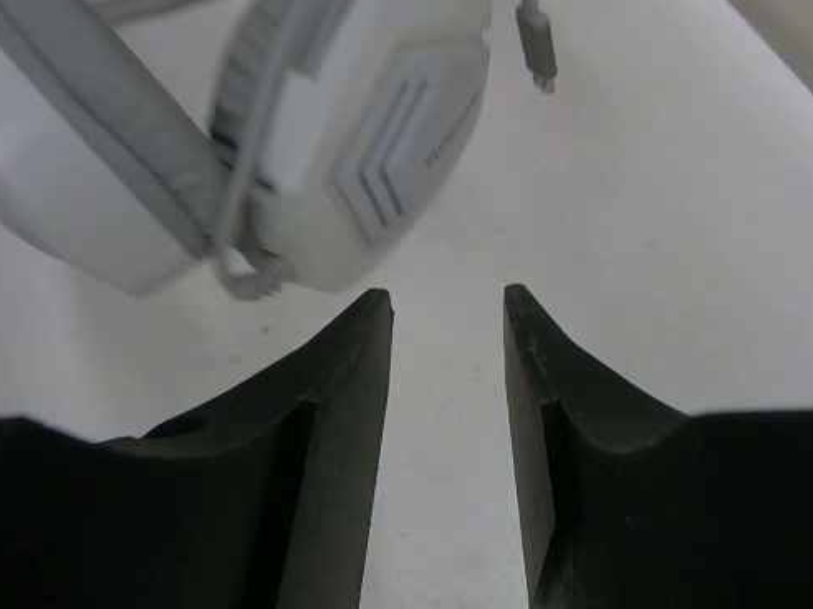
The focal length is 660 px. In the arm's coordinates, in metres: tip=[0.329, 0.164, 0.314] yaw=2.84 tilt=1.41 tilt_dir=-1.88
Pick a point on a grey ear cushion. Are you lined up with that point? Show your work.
Grey ear cushion: pixel (111, 88)
Spot straight below the gripper: (434, 490)
Error right in the image ≈ -0.082 m
Error up in the image ≈ 0.047 m
Image right, in the arm's axes = (cos(yaw), sin(yaw)) = (cos(2.84), sin(2.84)) = (-0.955, 0.297)
Image up, in the arm's axes = (-sin(yaw), cos(yaw)) = (-0.297, -0.955)
Move = error right × image right + error up × image up = -0.082 × (-0.955, 0.297) + 0.047 × (-0.297, -0.955) = (0.064, -0.069) m
New position = tip + move = (0.329, 0.164) + (0.064, -0.069) = (0.393, 0.095) m
Distance to move = √(0.064² + (-0.069)²) = 0.094 m
Lined up (within 0.02 m)? 0.094 ≥ 0.02, so no
